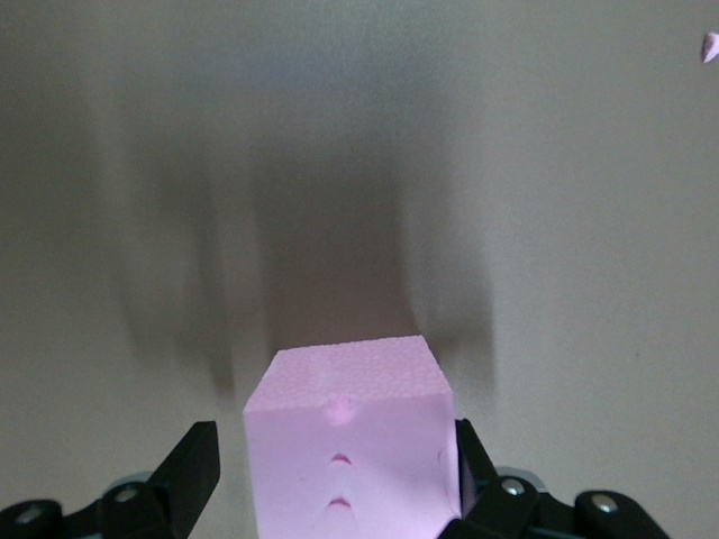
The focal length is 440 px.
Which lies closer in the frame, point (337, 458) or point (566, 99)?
point (337, 458)

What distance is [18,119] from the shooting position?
0.173 meters

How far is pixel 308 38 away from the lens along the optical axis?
0.171 metres

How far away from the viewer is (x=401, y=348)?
0.529 ft

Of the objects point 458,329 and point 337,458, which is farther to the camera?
point 458,329

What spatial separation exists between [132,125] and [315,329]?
110 mm

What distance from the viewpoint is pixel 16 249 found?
176mm

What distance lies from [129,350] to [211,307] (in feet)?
0.129

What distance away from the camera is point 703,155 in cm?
17.3

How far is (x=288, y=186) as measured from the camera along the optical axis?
0.174 m

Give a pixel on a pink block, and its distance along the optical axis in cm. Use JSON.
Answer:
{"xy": [349, 450], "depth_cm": 12.3}

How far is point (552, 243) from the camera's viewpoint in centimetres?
17.6

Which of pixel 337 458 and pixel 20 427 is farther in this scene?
pixel 20 427

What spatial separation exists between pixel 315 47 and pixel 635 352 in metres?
0.179

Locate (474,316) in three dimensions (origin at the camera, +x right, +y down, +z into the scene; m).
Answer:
(0.046, 0.018, 0.178)

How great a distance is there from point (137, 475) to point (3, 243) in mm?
111

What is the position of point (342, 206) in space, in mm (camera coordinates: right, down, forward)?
(-8, -26, 175)

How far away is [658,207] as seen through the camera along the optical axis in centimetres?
17.4
